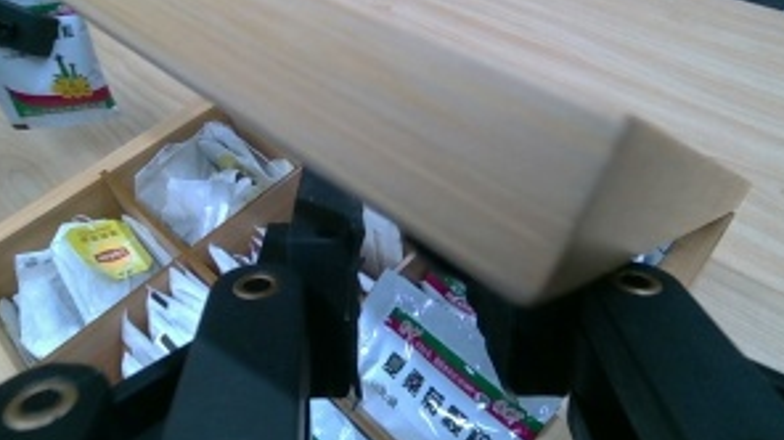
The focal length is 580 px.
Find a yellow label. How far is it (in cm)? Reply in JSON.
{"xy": [104, 242], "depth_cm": 24.5}
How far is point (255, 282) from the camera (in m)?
0.076
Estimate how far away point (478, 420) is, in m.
0.170
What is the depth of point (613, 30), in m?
0.433
